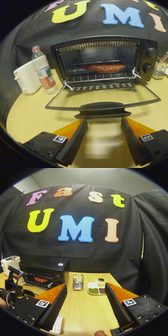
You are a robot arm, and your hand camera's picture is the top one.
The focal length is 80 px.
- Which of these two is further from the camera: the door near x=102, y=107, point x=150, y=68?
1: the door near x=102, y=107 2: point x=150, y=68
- 2
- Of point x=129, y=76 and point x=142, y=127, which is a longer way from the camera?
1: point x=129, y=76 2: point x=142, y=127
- 1
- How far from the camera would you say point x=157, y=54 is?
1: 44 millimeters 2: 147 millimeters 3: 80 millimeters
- 2
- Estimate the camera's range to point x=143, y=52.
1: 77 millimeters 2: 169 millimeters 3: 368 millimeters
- 2
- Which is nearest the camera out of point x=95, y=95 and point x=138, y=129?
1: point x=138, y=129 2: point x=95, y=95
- 1
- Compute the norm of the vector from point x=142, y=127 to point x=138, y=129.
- 7 millimeters.
